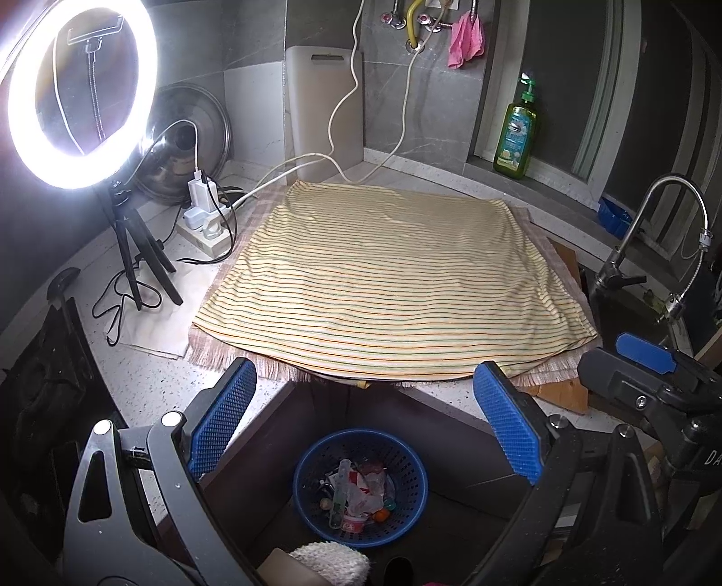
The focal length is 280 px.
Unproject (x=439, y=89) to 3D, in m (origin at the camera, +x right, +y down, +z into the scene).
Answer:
(0.200, -0.505, 0.567)

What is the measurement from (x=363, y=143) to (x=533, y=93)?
1.723 ft

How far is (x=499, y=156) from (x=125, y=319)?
0.895m

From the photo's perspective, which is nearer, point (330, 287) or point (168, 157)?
point (330, 287)

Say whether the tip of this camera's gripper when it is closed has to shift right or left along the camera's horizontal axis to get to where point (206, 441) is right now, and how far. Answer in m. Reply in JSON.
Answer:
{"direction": "left", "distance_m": 0.048}

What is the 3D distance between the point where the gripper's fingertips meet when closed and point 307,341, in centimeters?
21.4

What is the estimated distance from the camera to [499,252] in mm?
473

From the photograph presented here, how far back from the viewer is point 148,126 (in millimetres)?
407

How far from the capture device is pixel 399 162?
0.754 meters

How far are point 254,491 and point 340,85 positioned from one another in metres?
0.925

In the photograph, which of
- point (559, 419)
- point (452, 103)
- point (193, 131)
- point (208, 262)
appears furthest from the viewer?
point (452, 103)

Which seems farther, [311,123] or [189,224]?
[311,123]

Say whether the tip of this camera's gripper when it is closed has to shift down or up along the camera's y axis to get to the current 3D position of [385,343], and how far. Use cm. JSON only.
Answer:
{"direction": "down", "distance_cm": 3.6}

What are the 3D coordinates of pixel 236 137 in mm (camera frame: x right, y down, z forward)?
(-344, -408, 633)

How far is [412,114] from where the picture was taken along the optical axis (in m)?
0.649

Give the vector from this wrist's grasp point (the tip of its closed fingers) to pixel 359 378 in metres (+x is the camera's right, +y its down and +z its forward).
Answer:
(-0.003, 0.075, 0.187)

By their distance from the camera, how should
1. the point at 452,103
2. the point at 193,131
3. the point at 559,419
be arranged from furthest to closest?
the point at 452,103, the point at 193,131, the point at 559,419

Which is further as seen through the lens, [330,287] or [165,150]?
[165,150]

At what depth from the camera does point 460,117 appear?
589mm

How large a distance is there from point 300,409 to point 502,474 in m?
0.417

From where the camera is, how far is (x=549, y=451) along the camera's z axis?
0.056 meters

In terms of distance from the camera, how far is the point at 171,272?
41.2 centimetres

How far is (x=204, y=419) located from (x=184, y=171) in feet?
2.200

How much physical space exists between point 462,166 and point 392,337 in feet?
1.839

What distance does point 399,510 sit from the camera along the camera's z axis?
0.473 metres

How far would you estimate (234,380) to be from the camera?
0.094 meters

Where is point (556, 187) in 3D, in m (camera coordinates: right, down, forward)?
(0.577, -0.292, 0.641)
